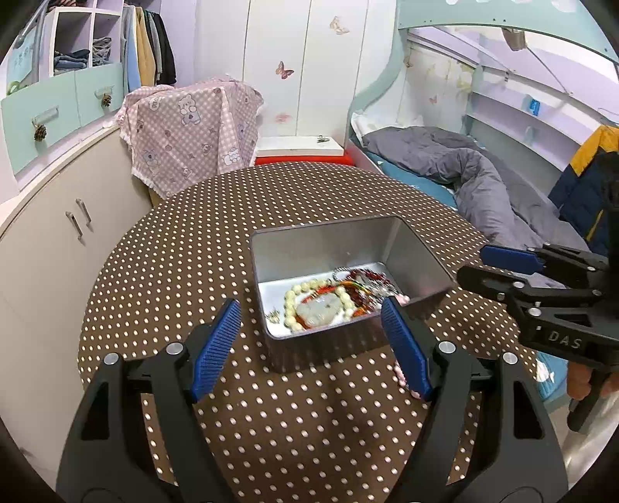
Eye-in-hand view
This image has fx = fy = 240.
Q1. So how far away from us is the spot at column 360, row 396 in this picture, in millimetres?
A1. 150 millimetres

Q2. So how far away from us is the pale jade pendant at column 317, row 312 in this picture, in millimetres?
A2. 199 millimetres

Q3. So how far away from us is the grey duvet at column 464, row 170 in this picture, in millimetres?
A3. 945 millimetres

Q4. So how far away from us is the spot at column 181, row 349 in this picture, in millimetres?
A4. 69 millimetres

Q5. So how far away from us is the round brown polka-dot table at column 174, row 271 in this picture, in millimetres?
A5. 224 millimetres

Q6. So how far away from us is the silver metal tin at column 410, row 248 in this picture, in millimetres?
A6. 207 millimetres

